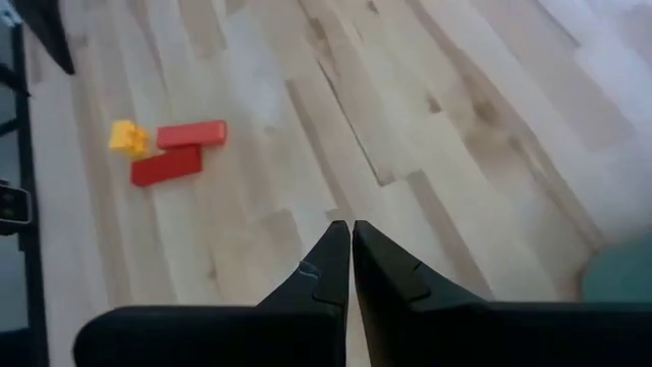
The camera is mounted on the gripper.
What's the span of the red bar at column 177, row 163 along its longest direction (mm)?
approx. 78 millimetres
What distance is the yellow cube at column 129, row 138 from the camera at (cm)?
approx. 35.0 centimetres
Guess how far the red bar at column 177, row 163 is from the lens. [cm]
approx. 34.8 centimetres
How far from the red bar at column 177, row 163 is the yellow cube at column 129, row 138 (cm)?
approx. 5.9 centimetres
